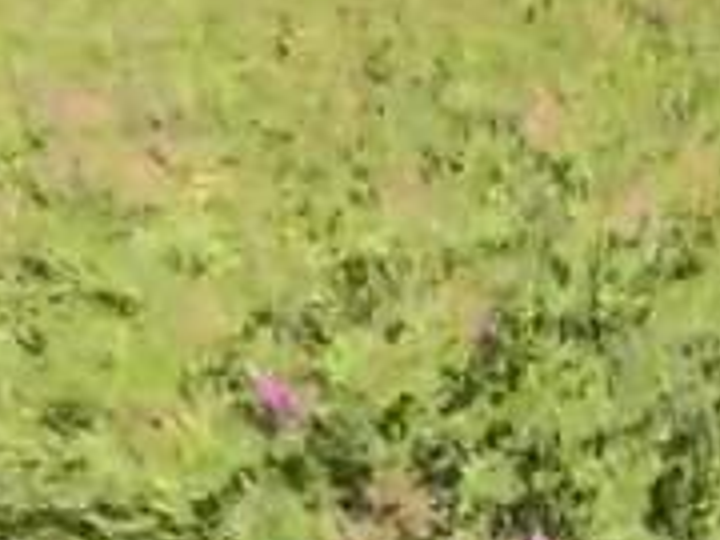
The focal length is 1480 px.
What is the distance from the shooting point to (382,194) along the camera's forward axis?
3778mm

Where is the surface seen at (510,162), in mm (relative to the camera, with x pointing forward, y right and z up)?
(4116, 419, 300)

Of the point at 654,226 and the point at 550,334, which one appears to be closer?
the point at 550,334

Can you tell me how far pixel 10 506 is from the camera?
2.58m

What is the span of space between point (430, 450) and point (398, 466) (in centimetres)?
9

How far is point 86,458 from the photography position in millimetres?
2566

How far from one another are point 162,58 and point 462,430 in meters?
4.54

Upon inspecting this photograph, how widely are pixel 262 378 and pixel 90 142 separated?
247cm

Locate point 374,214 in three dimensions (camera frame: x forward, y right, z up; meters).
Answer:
(3.63, 0.04, 0.13)

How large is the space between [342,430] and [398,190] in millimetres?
1301

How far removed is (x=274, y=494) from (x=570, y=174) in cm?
177

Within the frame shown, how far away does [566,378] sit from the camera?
99.4 inches

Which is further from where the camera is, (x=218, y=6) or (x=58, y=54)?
(x=218, y=6)

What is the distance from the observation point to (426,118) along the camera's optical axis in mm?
4790

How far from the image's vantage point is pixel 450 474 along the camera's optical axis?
97.8 inches

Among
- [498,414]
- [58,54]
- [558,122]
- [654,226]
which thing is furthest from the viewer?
[58,54]

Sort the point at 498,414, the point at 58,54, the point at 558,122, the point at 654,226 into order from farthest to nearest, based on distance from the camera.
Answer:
the point at 58,54 > the point at 558,122 > the point at 654,226 > the point at 498,414

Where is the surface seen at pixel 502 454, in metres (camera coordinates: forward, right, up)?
(2.37, 0.23, -0.30)

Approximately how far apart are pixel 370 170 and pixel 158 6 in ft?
16.8

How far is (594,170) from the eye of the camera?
12.7 ft

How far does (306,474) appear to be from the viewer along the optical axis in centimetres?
248

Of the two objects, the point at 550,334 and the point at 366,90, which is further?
the point at 366,90

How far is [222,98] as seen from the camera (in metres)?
5.48
